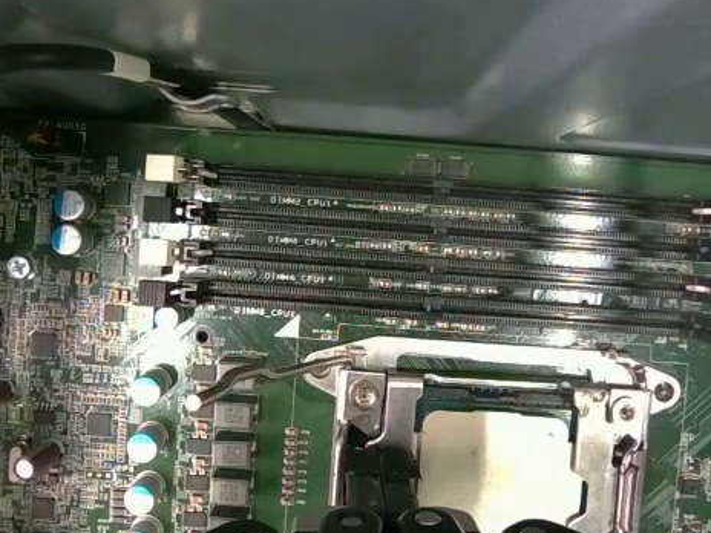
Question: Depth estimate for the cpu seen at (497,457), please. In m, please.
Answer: 0.162 m.

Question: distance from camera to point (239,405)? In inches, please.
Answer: 6.3 in.

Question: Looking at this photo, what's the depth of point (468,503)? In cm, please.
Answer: 16.3 cm.

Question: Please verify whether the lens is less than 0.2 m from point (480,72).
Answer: Yes.

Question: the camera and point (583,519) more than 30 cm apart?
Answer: No.

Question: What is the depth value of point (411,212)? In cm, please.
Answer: 16.3 cm.

